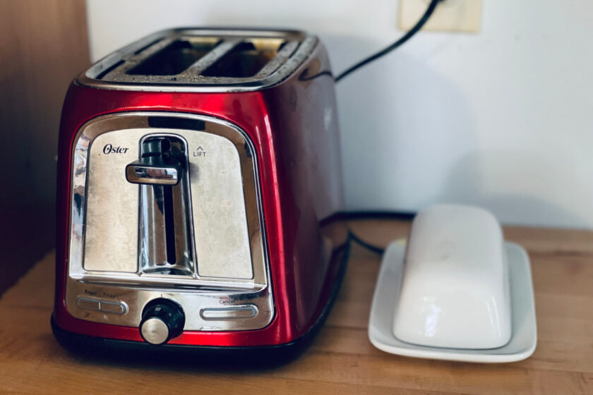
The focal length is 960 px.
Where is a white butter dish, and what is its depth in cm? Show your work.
Position in the image: (450, 331)
Edge pixels: (373, 303), (534, 312)
Size in pixels = √((534 − 373)² + (312 − 303)²) = 161 px
Actual size ≈ 12.1 cm
Depth = focal length × actual size / size in pixels = 960 × 12.1 / 161 = 72.1 cm
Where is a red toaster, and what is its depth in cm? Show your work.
Position in the image: (198, 195)
Edge pixels: (153, 350), (249, 31)
Size in pixels = √((249 − 153)² + (350 − 31)²) = 333 px
Actual size ≈ 22.9 cm
Depth = focal length × actual size / size in pixels = 960 × 22.9 / 333 = 66.0 cm
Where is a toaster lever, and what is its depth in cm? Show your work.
Position in the image: (157, 164)
Edge pixels: (126, 178), (182, 154)
Size in pixels = √((182 − 126)² + (178 − 154)²) = 61 px
Actual size ≈ 4.0 cm
Depth = focal length × actual size / size in pixels = 960 × 4.0 / 61 = 63.0 cm
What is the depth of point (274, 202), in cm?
64.9
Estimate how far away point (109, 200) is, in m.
0.654
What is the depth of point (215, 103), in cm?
62.9
